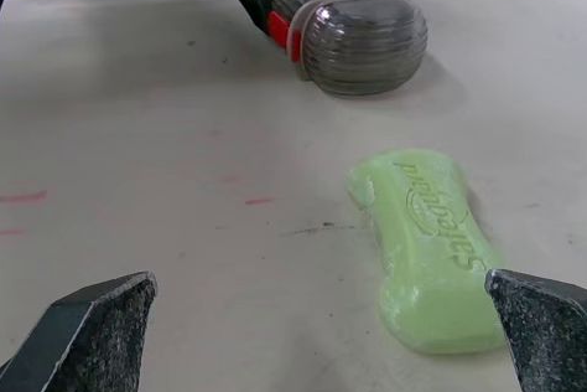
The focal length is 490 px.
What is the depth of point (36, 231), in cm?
19.4
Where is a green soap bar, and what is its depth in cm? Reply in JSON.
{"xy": [436, 305], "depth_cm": 15.3}
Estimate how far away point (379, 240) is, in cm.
18.5
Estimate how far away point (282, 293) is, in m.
0.175
